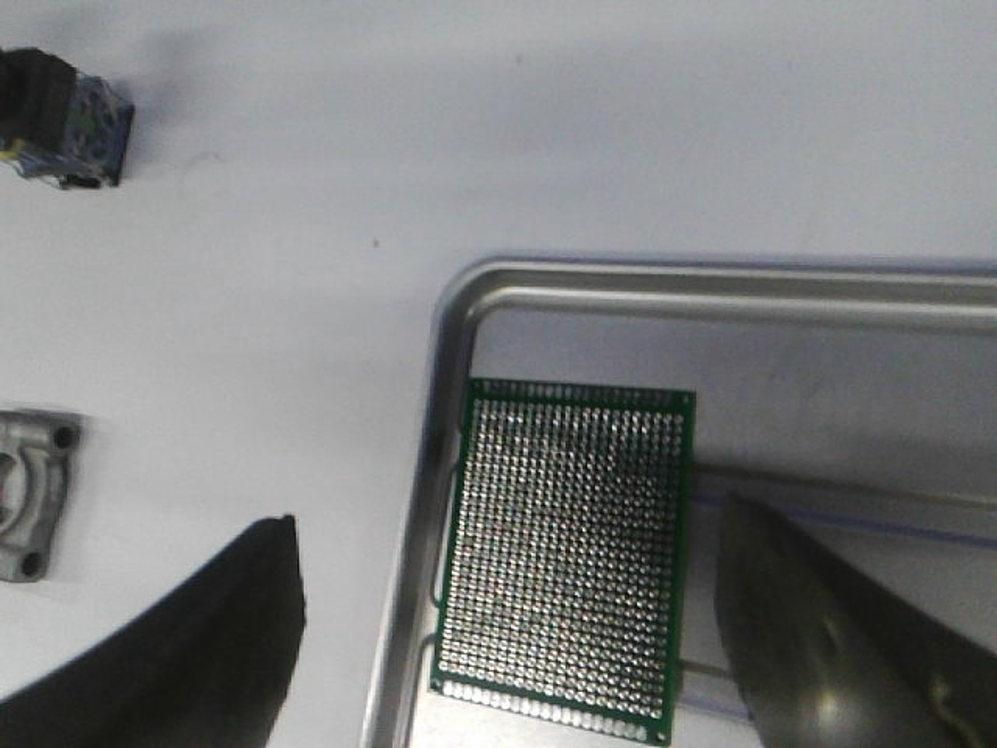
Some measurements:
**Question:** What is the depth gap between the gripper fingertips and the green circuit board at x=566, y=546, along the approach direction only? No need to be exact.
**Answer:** Around 0.06 m to go.

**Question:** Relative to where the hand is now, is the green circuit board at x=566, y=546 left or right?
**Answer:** Right, no doubt.

